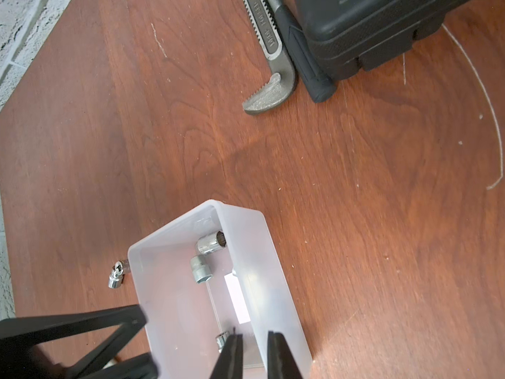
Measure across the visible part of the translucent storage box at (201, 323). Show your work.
Physical span: about 12.2 cm
Edge pixels: (148, 337), (292, 302)
Apparent span = sqrt((292 - 148)^2 + (337 - 302)^2) = 148 px
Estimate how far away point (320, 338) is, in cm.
19.9
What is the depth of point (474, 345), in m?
0.151
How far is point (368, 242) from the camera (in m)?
0.179
